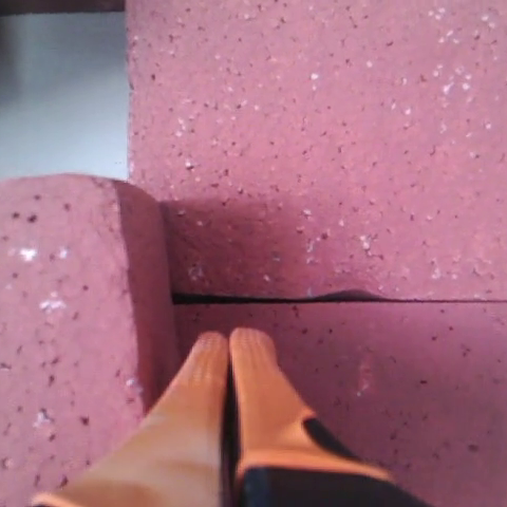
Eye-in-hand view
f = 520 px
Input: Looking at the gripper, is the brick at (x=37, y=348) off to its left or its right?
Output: left
